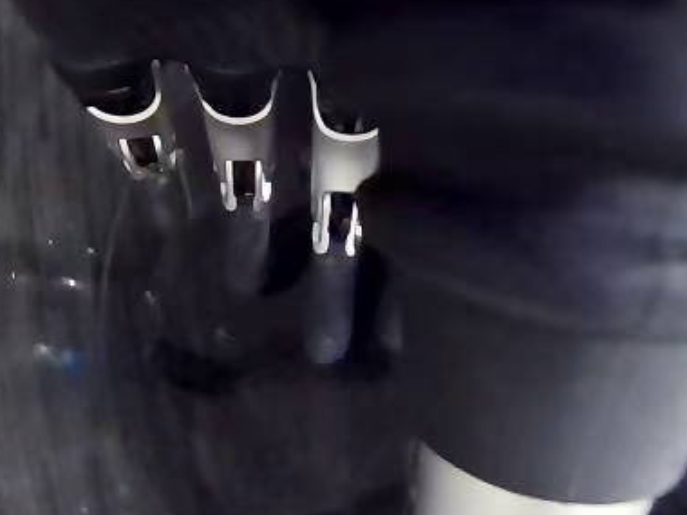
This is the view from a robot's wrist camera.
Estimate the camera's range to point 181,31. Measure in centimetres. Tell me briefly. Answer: Relative to the camera, point 181,31 sits at a depth of 8.1 centimetres.
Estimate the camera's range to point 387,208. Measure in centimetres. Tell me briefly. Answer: Relative to the camera, point 387,208 sits at a depth of 7.3 centimetres.
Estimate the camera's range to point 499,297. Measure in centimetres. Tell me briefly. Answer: Relative to the camera, point 499,297 sits at a depth of 6.5 centimetres.
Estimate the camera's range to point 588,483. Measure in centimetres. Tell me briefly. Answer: Relative to the camera, point 588,483 sits at a depth of 7.1 centimetres.
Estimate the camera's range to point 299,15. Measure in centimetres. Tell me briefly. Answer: Relative to the camera, point 299,15 sits at a depth of 7.0 centimetres.
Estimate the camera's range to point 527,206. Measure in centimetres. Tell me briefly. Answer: Relative to the camera, point 527,206 sits at a depth of 6.3 centimetres.
